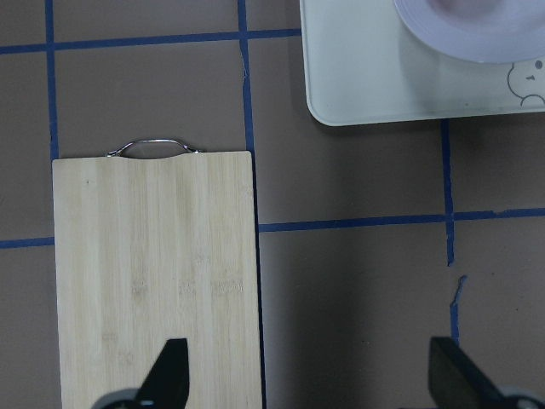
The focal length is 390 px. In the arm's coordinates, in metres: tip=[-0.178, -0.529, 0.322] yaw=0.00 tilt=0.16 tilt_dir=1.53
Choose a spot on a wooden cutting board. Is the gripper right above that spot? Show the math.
Wooden cutting board: pixel (156, 234)
Spot straight below the gripper: (286, 265)
Error right in the image ≈ -0.155 m
Error up in the image ≈ 0.041 m
Image right, in the arm's axes = (cos(yaw), sin(yaw)) = (cos(0.00), sin(0.00)) = (1.000, 0.000)
Image up, in the arm's axes = (-sin(yaw), cos(yaw)) = (0.000, 1.000)
Move = error right * image right + error up * image up = -0.155 * (1.000, 0.000) + 0.041 * (0.000, 1.000) = (-0.155, 0.041) m
New position = tip + move = (-0.178, -0.529) + (-0.155, 0.041) = (-0.333, -0.488) m
Length of the move = sqrt((-0.155)^2 + 0.041^2) = 0.160 m
Lined up (within 0.02 m)? 0.160 >= 0.02, so no
